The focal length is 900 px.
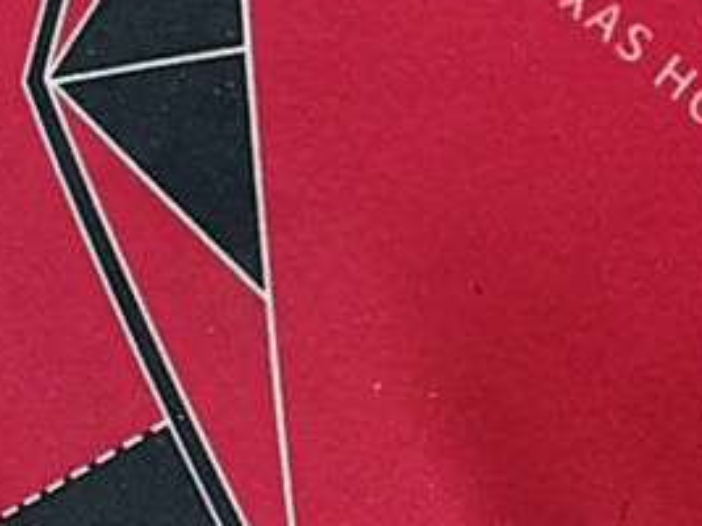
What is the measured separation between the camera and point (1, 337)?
0.166 m

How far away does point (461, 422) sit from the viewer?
0.444ft

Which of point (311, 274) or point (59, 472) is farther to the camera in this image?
point (59, 472)

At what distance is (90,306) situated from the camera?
158 mm

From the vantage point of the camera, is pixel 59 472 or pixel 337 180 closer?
pixel 337 180

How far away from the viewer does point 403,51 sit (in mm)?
133

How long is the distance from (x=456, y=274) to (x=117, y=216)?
6.1 centimetres

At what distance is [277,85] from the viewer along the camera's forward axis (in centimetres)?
14.1

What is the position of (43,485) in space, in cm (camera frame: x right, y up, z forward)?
(-6.1, -4.4, 16.6)

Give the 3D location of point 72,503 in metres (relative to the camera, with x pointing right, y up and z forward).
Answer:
(-0.054, -0.047, 0.164)

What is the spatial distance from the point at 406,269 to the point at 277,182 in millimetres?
25

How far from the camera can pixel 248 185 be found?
0.474 ft

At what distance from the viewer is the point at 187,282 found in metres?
0.150

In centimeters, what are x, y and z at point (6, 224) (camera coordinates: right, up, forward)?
(-6.6, 0.7, 16.4)

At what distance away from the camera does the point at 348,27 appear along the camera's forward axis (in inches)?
5.36

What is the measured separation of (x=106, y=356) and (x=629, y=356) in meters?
0.090

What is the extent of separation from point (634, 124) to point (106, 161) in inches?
3.52

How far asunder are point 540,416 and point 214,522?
0.201 feet

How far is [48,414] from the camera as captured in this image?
164mm

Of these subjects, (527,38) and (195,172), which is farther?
(195,172)

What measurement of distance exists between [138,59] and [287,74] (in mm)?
29
